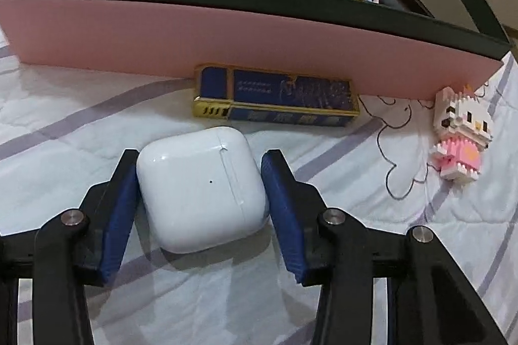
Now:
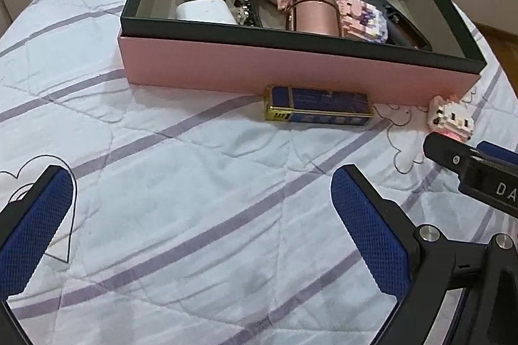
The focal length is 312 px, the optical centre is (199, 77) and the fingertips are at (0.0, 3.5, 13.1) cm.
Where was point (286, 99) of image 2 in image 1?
[223, 86]
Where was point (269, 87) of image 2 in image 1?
[200, 67]
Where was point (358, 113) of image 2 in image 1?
[336, 110]
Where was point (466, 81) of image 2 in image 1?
[484, 68]
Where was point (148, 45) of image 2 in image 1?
[31, 8]
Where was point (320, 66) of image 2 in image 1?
[278, 38]
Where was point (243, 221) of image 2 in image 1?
[140, 271]
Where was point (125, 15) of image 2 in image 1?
out of view
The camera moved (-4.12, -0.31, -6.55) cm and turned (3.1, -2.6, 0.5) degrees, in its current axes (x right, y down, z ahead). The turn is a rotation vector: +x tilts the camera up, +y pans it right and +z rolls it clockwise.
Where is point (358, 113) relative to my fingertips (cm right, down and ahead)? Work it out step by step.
In image 1: (336, 110)
Lens distortion: too large to triangulate
Estimated depth ≈ 19.6 cm
Right of the camera ≈ 11.1 cm
Down from the camera ≈ 2.5 cm
Offset = (right, down, depth) - fingertips = (11.1, 2.5, 19.6) - (0.0, 3.5, 13.1) = (11.1, -1.0, 6.5) cm
Is that point where the fingertips would close? no
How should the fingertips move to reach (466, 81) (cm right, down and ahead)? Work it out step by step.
In image 1: (484, 68)
Lens distortion: too large to triangulate
Estimated depth ≈ 18.5 cm
Right of the camera ≈ 21.9 cm
Down from the camera ≈ 0.3 cm
Offset = (right, down, depth) - fingertips = (21.9, 0.3, 18.5) - (0.0, 3.5, 13.1) = (21.9, -3.2, 5.4) cm
Is that point where the fingertips would close? no
